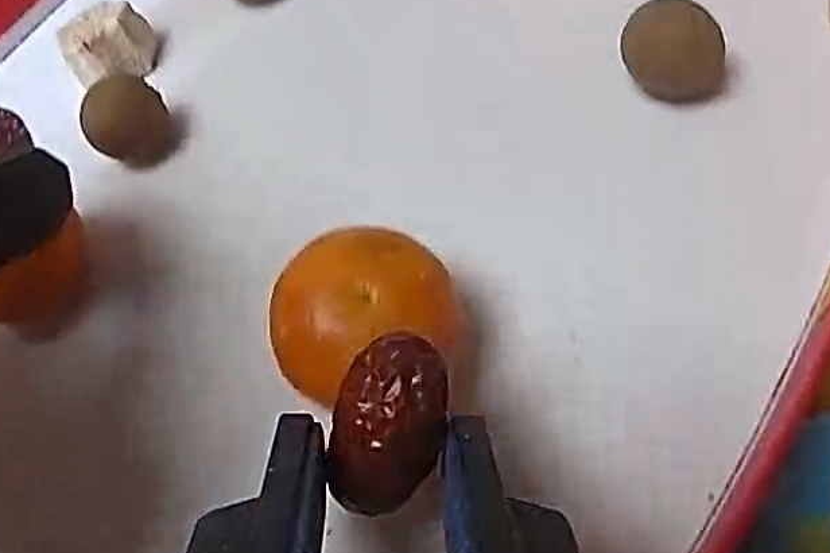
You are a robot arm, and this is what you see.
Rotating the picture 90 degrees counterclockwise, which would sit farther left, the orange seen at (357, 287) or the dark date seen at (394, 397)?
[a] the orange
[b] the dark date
[a] the orange
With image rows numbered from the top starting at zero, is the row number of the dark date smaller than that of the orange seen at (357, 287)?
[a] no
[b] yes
[a] no
